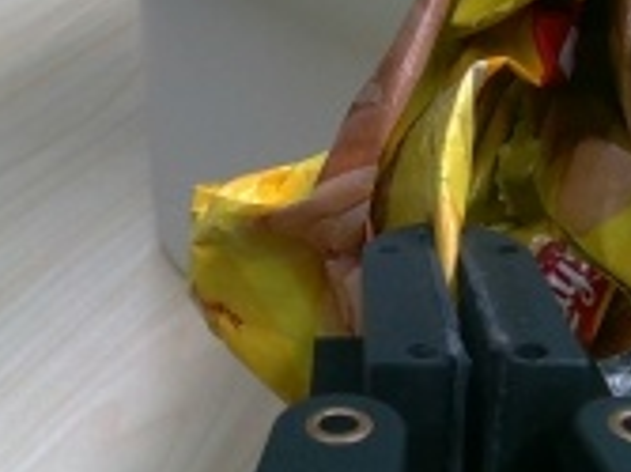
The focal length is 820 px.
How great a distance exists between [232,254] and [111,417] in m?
0.16

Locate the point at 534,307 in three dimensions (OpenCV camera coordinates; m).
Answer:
(0.023, 0.008, 0.085)

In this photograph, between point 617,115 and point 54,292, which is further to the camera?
point 54,292

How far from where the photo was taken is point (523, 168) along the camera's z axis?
0.13 metres

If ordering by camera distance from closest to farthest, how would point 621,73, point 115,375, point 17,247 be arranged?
point 621,73, point 115,375, point 17,247

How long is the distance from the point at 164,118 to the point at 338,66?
88mm

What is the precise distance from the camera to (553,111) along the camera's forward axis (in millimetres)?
127

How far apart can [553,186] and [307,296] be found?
0.143ft

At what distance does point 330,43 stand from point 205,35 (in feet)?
0.16

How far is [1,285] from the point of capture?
31.4cm

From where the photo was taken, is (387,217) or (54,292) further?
(54,292)

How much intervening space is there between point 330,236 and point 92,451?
17.7cm

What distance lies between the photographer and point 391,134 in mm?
122

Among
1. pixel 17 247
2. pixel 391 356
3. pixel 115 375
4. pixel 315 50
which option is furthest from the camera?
pixel 17 247

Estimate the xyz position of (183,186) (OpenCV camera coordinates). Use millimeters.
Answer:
(-46, -17, 295)

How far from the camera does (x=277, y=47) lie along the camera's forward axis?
229 mm

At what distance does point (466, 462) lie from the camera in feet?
0.27

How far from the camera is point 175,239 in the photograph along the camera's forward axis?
0.32 m

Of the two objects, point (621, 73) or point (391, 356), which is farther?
point (621, 73)

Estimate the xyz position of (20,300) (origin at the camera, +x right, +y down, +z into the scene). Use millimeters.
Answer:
(-108, 24, 310)

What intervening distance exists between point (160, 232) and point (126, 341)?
0.149 feet

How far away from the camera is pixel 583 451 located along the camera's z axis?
68 millimetres

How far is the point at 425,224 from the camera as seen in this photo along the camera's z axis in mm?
109
